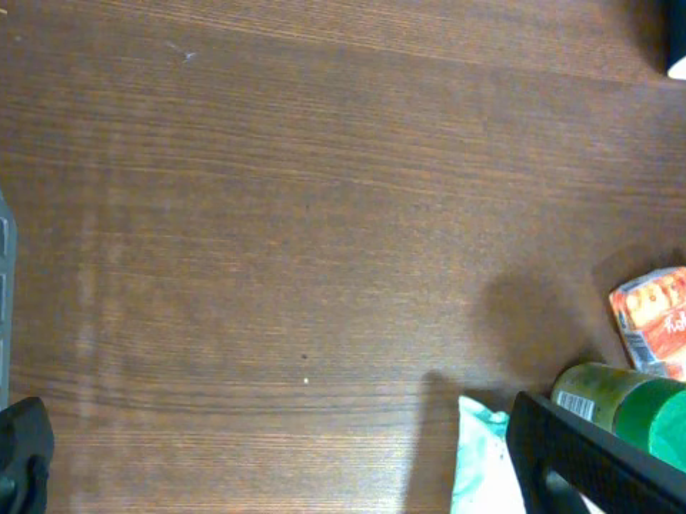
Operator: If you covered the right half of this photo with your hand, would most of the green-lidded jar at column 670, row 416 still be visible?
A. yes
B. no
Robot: B
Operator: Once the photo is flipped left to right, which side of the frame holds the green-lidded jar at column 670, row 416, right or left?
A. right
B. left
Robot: B
